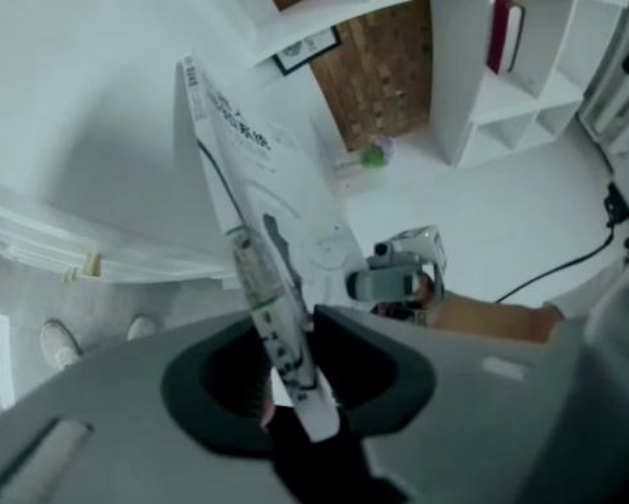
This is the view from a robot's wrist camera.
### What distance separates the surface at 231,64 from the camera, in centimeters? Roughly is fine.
19 centimeters, roughly.

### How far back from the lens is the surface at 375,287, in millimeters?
Roughly 177 millimeters.

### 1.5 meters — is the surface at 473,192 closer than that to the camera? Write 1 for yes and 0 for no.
1

